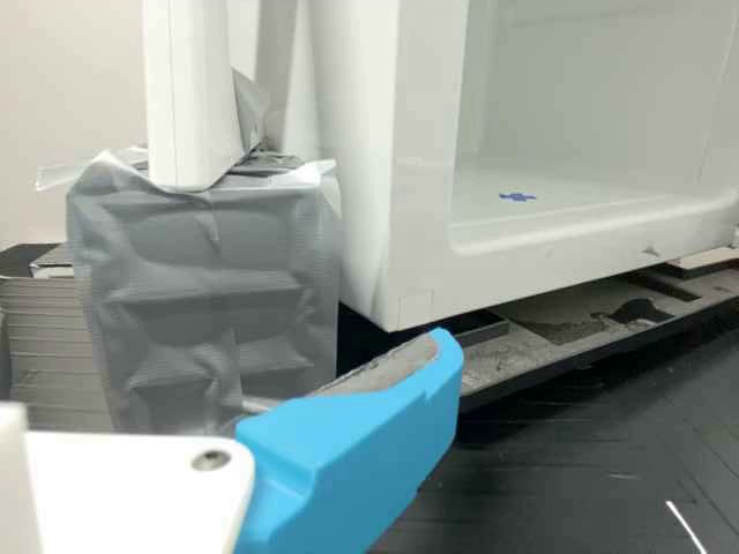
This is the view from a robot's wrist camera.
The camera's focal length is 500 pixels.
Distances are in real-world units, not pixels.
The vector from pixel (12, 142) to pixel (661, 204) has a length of 89.1 centimeters.
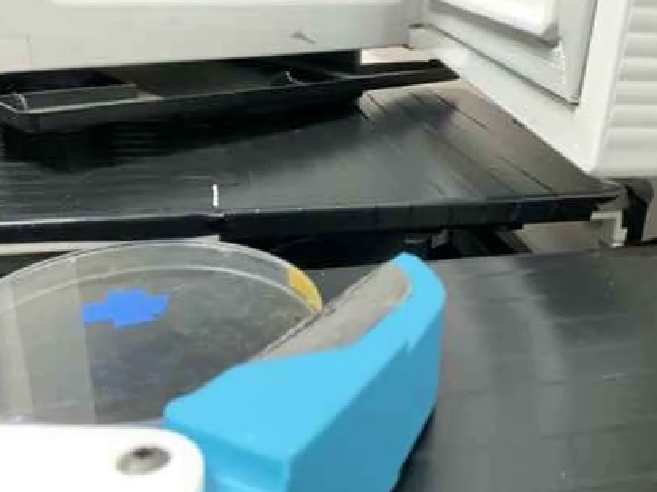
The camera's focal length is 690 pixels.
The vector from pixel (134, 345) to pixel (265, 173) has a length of 18.0 centimeters.
